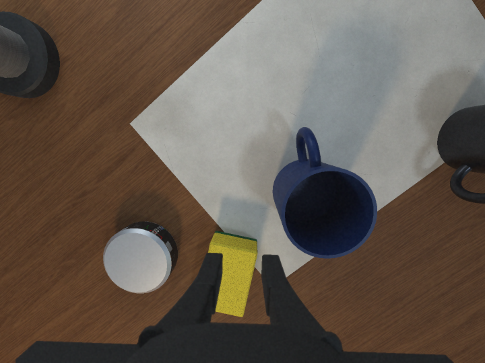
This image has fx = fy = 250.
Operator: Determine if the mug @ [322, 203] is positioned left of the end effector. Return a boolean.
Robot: False
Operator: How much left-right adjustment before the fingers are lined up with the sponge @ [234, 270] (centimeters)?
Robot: 1.1 to the left
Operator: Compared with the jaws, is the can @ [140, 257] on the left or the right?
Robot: left
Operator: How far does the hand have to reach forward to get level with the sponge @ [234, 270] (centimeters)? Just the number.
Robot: 16.4
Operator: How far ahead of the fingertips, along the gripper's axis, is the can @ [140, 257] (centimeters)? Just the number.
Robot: 17.2
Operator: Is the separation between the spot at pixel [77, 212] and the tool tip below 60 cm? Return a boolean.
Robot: True
